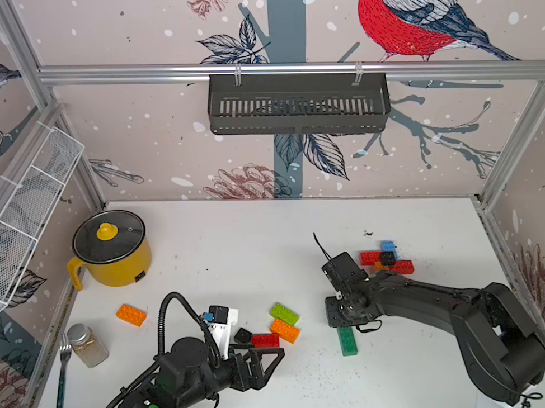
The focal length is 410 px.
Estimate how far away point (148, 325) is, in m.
0.98
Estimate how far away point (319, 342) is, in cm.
94.1
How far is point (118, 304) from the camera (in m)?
1.00
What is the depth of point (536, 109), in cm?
100.1
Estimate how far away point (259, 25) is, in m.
0.90
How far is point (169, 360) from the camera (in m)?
0.60
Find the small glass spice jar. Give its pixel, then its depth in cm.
(87, 346), 85.3 cm
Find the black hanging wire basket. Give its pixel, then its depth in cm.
(245, 104), 107.8 cm
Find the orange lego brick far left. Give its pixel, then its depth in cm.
(138, 318), 96.8 cm
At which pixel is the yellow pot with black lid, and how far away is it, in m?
(111, 247), 0.986 m
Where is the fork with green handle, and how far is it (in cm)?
(64, 352), 92.5 cm
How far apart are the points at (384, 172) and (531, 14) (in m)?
0.49
